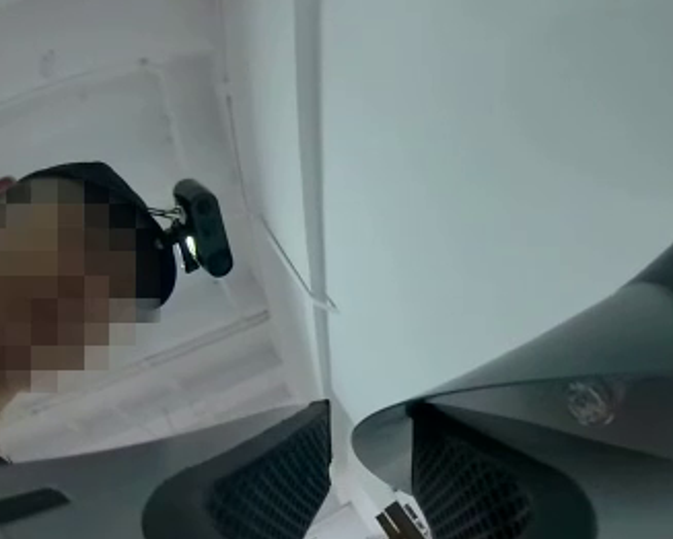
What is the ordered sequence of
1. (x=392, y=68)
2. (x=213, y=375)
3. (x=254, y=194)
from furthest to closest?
(x=213, y=375)
(x=254, y=194)
(x=392, y=68)

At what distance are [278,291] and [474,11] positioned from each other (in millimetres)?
1898

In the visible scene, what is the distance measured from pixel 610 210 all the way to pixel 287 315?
1.970m

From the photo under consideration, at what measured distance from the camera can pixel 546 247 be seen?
367mm

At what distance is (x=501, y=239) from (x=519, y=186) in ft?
0.309

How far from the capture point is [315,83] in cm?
76.8

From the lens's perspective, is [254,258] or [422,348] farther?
[254,258]

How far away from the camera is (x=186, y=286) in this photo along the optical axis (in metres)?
2.401

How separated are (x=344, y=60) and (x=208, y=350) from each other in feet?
9.715

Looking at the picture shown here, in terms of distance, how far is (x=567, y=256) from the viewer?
34.2cm

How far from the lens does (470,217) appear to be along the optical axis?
47.9 cm

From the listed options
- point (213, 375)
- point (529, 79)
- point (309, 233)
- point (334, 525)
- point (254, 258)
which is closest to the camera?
point (529, 79)

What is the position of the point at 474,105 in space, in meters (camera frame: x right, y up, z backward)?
(0.198, 0.239, -0.388)

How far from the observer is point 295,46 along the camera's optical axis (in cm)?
69.0

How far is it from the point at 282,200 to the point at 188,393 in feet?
9.679

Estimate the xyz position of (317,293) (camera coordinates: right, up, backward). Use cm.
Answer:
(-8.0, -10.2, -133.2)

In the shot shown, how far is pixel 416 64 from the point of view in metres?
0.453

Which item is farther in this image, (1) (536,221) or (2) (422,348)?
(2) (422,348)

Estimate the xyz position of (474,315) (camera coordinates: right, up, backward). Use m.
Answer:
(0.261, -0.092, -0.554)

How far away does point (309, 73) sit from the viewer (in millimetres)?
745

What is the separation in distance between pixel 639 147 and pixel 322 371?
180.9 centimetres

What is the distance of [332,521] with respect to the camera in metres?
3.860

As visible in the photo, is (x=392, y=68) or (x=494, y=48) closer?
(x=494, y=48)
